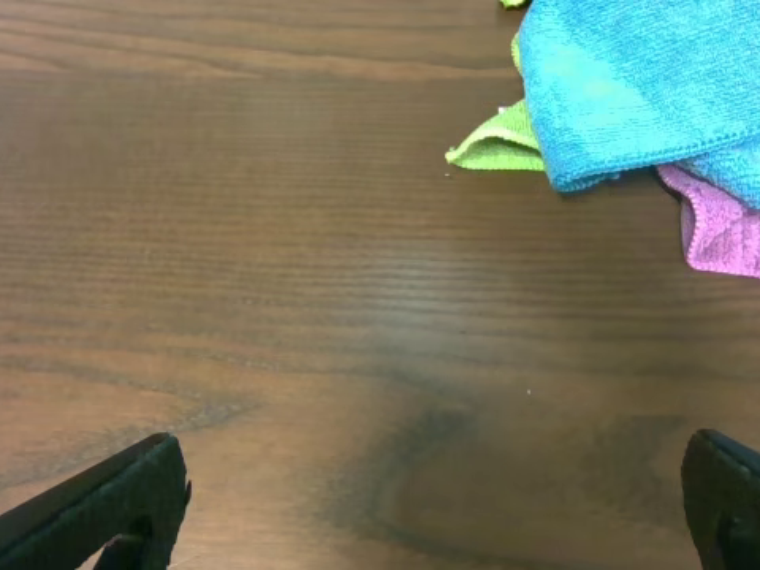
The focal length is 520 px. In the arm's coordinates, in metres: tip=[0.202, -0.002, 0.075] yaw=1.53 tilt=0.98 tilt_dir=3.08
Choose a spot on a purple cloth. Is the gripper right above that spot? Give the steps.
Purple cloth: at (727, 230)
Going straight down, the gripper lands at: (420, 527)
Offset right in the image ≈ 0.131 m
Offset up in the image ≈ 0.115 m
Image right, in the arm's axes = (cos(yaw), sin(yaw)) = (cos(1.53), sin(1.53)) = (0.041, 0.999)
Image up, in the arm's axes = (-sin(yaw), cos(yaw)) = (-0.999, 0.041)
Move = offset right × image right + offset up × image up = 0.131 × (0.041, 0.999) + 0.115 × (-0.999, 0.041) = (-0.110, 0.136) m
Goal = tip + move = (0.202, -0.002) + (-0.110, 0.136) = (0.092, 0.134) m
Distance to move = √((-0.110)² + 0.136²) = 0.175 m
Lined up (within 0.02 m)? 0.175 ≥ 0.02, so no
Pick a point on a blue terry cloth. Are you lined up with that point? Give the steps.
Blue terry cloth: at (668, 79)
Going straight down, the gripper lands at: (420, 527)
Offset right in the image ≈ 0.100 m
Offset up in the image ≈ 0.161 m
Image right, in the arm's axes = (cos(yaw), sin(yaw)) = (cos(1.53), sin(1.53)) = (0.041, 0.999)
Image up, in the arm's axes = (-sin(yaw), cos(yaw)) = (-0.999, 0.041)
Move = offset right × image right + offset up × image up = 0.100 × (0.041, 0.999) + 0.161 × (-0.999, 0.041) = (-0.157, 0.107) m
Goal = tip + move = (0.202, -0.002) + (-0.157, 0.107) = (0.045, 0.105) m
Distance to move = √((-0.157)² + 0.107²) = 0.190 m
Lined up (within 0.02 m)? 0.190 ≥ 0.02, so no
